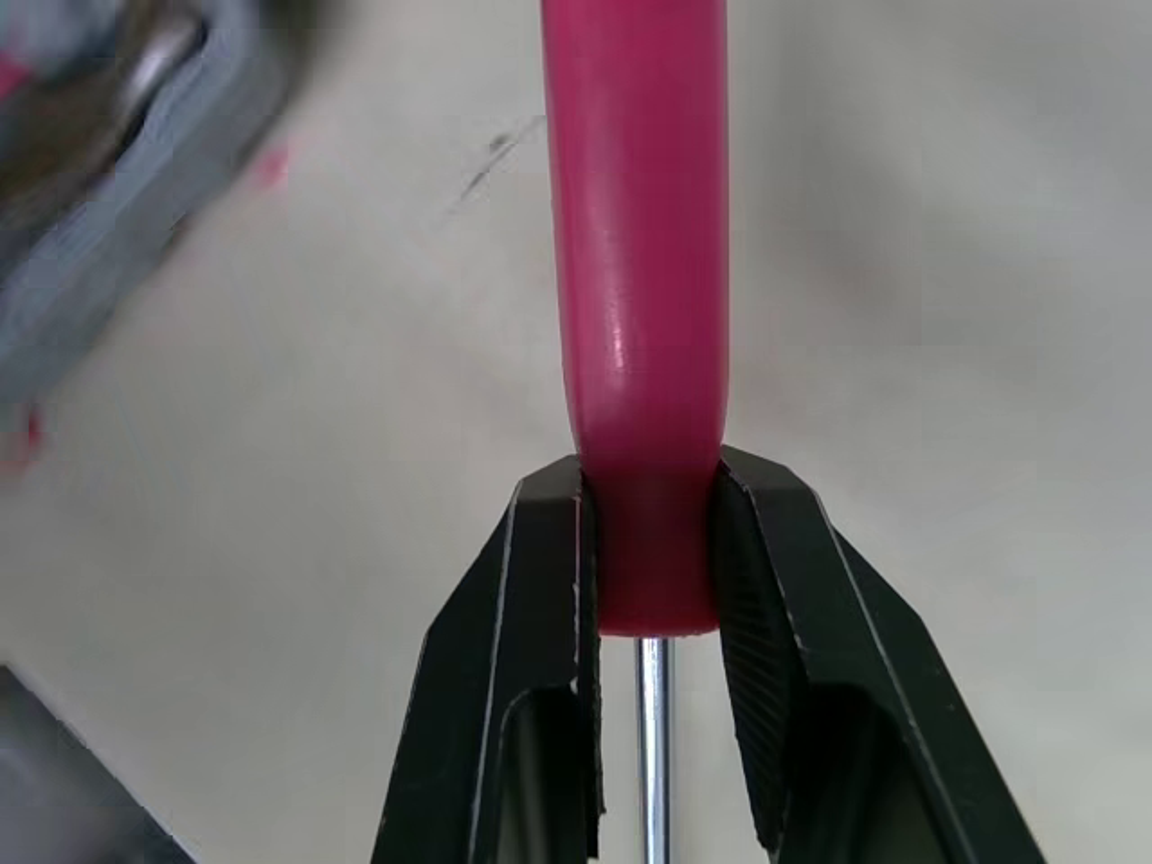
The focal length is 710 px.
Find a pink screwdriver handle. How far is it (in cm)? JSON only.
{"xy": [639, 270], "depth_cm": 8.2}
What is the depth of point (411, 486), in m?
0.151
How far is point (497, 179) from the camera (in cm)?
14.8
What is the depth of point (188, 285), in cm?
15.3
